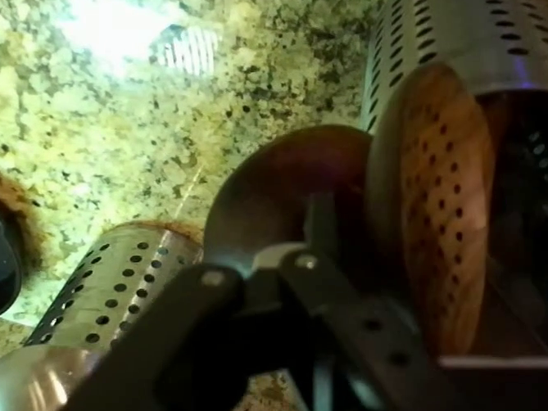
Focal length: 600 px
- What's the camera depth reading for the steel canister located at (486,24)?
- 9.8 inches.
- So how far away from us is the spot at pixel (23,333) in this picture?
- 22.5 inches.
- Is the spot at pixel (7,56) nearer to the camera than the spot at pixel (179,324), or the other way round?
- The spot at pixel (179,324).
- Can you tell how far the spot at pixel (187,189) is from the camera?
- 18.2 inches.
